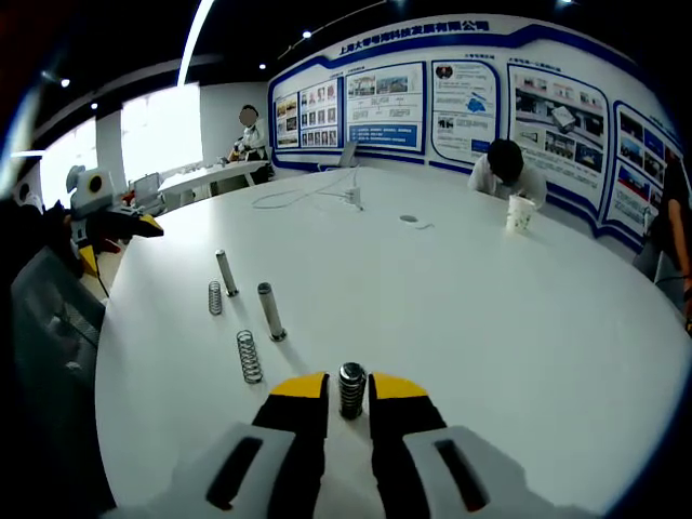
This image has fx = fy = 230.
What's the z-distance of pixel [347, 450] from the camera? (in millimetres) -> 114
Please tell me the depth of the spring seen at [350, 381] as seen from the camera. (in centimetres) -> 10.8
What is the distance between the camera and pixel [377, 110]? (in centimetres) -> 217.3
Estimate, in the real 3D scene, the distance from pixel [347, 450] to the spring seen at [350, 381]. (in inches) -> 2.4
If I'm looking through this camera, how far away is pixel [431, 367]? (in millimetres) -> 171
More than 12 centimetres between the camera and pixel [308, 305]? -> yes
